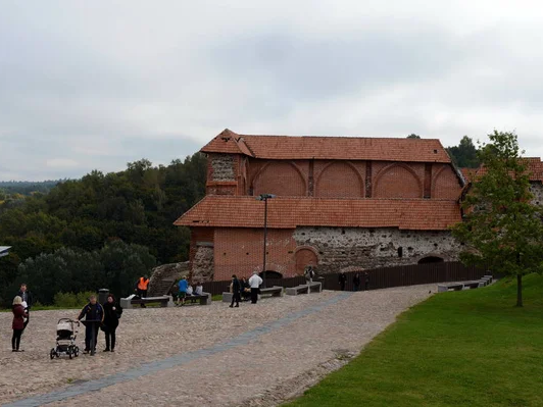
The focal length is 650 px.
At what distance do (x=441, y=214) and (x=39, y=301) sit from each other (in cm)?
3882

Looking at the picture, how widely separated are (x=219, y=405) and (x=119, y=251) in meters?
58.3

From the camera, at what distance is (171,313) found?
2125cm

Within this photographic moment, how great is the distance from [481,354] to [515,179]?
1084 cm

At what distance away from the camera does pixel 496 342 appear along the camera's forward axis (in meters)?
15.0

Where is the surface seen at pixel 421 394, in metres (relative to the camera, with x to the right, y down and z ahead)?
(2.34, 2.98, 10.15)

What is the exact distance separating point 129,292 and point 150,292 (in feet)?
83.0

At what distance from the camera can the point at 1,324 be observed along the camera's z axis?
19.0 meters

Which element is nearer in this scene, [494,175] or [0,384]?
[0,384]

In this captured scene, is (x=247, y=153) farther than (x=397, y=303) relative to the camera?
Yes

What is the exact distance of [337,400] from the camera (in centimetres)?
949

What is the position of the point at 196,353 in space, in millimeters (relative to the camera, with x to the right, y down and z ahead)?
(-1578, 3158, 13743)

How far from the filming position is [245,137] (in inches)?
1794

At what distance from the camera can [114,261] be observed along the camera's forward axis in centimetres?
6524

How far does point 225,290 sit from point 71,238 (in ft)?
145

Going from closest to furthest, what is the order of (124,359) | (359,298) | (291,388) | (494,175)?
(291,388) → (124,359) → (494,175) → (359,298)

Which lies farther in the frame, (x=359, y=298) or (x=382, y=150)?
(x=382, y=150)

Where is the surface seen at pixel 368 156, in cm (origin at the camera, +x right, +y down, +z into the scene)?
(671, -323, 4473)

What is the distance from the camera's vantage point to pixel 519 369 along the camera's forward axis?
11862 millimetres

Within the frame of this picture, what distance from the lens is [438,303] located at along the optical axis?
77.5 ft

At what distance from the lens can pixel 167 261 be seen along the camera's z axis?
76304 millimetres

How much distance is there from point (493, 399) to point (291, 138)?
3697 cm

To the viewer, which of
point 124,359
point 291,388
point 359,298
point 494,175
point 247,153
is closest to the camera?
point 291,388
